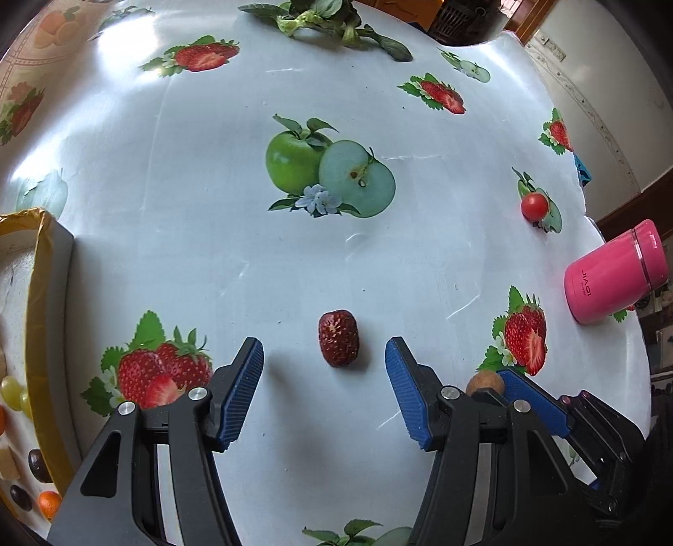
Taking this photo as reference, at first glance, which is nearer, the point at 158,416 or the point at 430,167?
the point at 158,416

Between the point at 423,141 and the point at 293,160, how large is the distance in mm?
119

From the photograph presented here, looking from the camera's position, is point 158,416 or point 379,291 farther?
point 379,291

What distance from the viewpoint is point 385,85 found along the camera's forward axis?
200 millimetres

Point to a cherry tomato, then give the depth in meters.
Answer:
(535,206), 0.182 meters

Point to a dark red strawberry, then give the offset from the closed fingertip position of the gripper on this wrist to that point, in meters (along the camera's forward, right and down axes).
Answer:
(338, 338), offset (-0.006, 0.008, -0.004)

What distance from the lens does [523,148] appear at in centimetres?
23.5

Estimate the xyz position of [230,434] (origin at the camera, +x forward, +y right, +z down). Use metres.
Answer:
(0.068, -0.030, 0.050)

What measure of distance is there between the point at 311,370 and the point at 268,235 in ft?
0.258

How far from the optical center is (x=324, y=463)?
0.370 ft

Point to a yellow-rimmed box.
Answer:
(38, 303)

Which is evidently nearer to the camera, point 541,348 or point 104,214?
point 104,214

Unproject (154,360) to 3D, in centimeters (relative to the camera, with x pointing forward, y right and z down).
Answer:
(11.4, -9.2, 4.6)

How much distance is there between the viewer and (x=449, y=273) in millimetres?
161

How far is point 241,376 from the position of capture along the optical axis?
0.291 ft

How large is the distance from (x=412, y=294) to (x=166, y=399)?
0.155 m

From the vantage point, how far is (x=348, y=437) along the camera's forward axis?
120 millimetres

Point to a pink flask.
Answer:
(616,273)

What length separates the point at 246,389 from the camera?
0.300ft

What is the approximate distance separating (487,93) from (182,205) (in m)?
0.419

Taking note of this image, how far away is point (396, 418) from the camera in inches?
4.98
